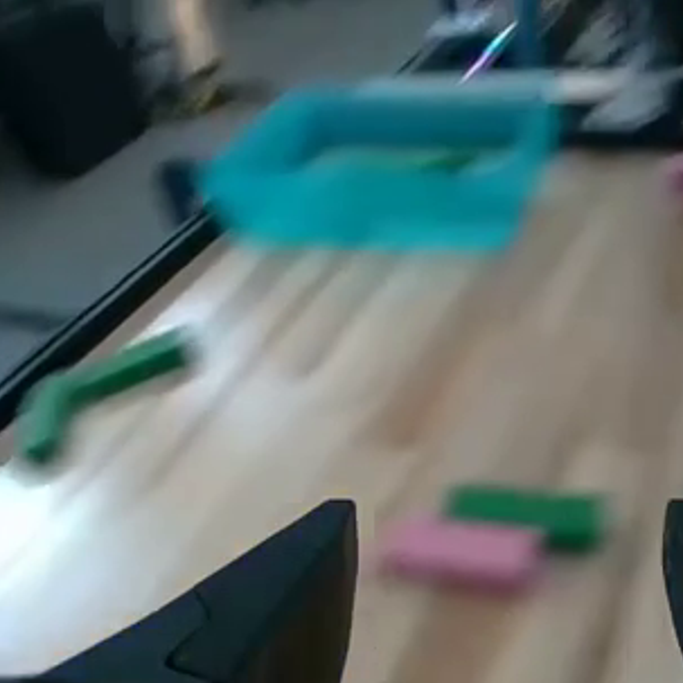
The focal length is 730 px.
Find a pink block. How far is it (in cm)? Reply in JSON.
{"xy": [469, 553], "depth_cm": 32.7}
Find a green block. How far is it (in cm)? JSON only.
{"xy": [564, 515], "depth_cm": 33.4}
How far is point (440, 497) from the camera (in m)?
0.373
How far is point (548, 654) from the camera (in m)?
0.301
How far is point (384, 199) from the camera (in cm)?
53.6
